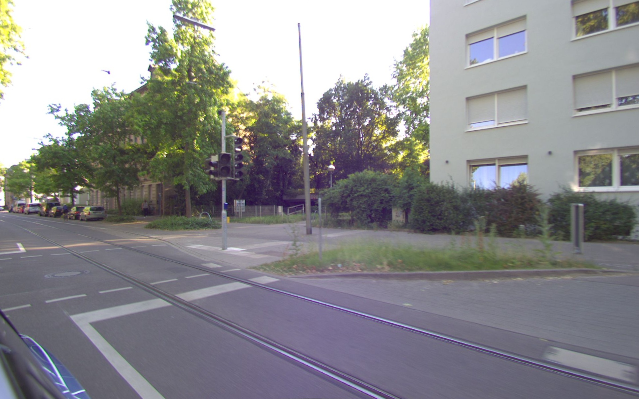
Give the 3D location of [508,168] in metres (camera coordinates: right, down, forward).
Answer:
(8.48, -1.27, 14.52)

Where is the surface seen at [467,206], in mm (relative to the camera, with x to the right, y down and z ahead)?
(6233, 332, 13565)

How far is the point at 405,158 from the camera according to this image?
1742 inches

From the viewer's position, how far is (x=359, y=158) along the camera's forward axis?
33205 mm

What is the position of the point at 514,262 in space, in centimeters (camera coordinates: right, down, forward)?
(401, 125, 665)

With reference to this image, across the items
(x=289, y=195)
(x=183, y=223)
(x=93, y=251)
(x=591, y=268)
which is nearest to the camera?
(x=591, y=268)

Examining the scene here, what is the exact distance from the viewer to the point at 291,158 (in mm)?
35134

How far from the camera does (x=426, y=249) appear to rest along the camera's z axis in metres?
7.46

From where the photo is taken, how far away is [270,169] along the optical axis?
3777 centimetres

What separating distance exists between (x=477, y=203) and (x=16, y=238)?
19.8 m

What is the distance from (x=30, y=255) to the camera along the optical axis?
9475 mm

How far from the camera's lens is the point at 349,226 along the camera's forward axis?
1775 cm

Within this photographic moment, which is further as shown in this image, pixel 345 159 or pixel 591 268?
pixel 345 159

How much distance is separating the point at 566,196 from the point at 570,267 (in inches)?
281

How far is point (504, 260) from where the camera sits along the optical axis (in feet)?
22.5

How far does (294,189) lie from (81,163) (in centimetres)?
2567

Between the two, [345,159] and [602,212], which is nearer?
[602,212]

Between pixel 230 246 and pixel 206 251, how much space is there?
4.66 ft

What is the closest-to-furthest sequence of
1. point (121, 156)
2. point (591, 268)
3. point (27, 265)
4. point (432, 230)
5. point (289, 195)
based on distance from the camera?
point (591, 268) → point (27, 265) → point (432, 230) → point (121, 156) → point (289, 195)

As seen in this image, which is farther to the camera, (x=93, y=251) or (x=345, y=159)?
(x=345, y=159)

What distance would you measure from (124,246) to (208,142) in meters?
9.79

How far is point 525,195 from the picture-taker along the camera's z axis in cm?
1224

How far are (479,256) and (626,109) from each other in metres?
9.56
